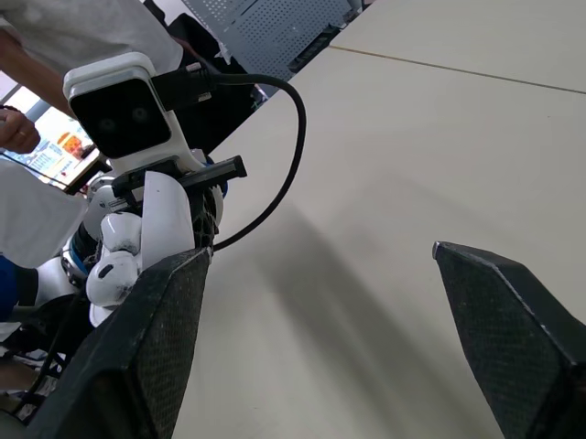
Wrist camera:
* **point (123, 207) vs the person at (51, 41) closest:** Point (123, 207).
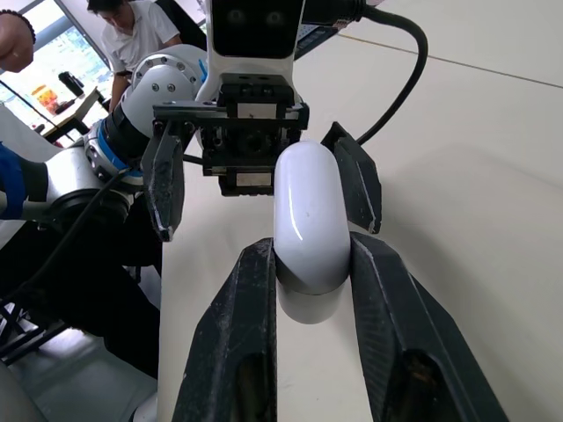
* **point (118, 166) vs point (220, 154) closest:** Point (220, 154).
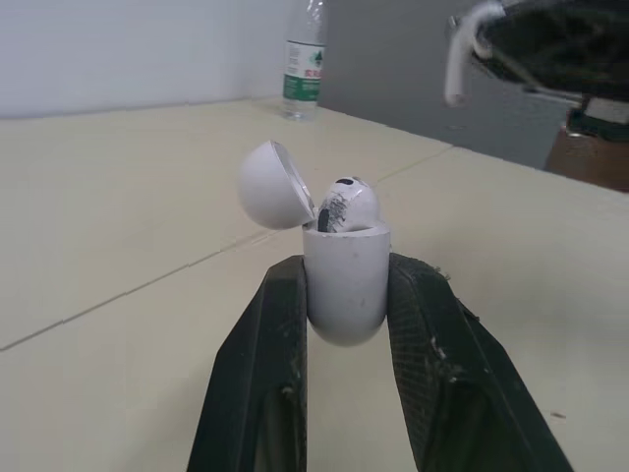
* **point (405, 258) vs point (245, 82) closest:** Point (405, 258).
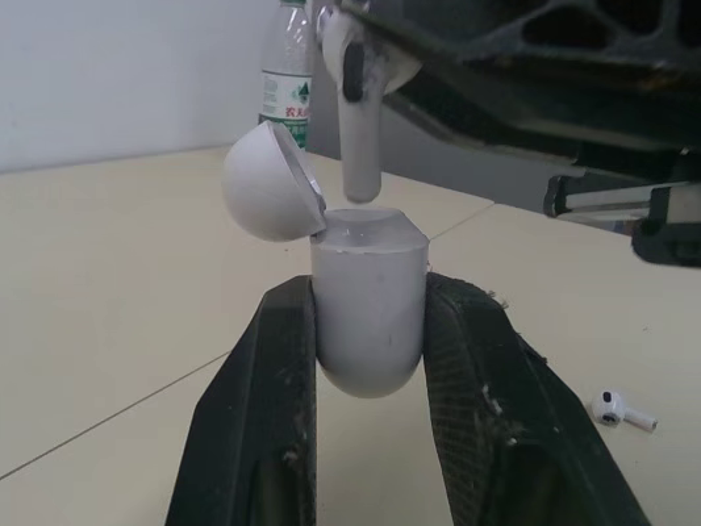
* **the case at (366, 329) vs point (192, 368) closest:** The case at (366, 329).
